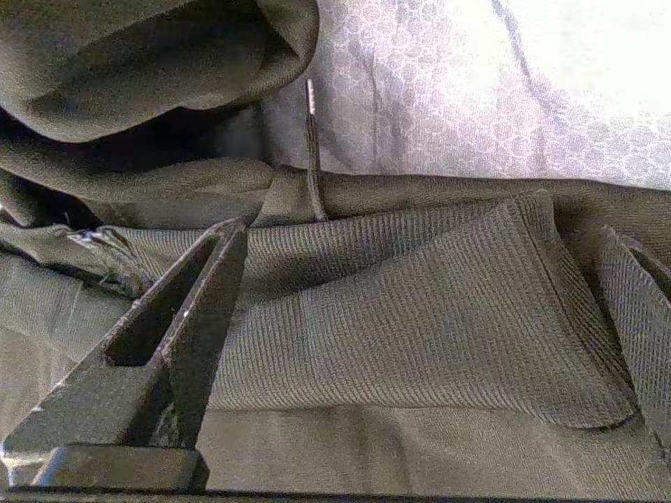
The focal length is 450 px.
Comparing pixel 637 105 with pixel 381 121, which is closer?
pixel 637 105

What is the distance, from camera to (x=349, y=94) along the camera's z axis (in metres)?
0.197

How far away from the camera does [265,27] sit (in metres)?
0.169

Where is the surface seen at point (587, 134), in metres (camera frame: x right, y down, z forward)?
(0.088, -0.041, 0.148)

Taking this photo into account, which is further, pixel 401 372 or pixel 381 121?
pixel 381 121

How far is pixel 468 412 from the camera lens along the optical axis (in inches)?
5.92

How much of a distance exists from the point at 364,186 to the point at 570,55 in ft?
0.276

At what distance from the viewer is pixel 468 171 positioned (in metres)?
0.173

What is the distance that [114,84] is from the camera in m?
0.136

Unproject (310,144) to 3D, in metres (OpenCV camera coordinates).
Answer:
(-0.009, -0.042, 0.177)

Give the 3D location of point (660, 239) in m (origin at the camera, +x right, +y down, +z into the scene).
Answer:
(0.098, -0.004, 0.126)

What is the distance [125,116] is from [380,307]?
0.095 meters

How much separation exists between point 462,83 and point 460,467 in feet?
0.468

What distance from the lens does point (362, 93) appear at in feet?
0.636

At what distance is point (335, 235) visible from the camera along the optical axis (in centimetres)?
16.1

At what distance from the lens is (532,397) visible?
0.114 metres

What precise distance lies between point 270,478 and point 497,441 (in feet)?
0.298

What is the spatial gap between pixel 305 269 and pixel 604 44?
5.06 inches

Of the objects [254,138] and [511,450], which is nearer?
[511,450]

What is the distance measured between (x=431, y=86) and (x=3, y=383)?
33.8 cm

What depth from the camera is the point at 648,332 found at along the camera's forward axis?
84mm
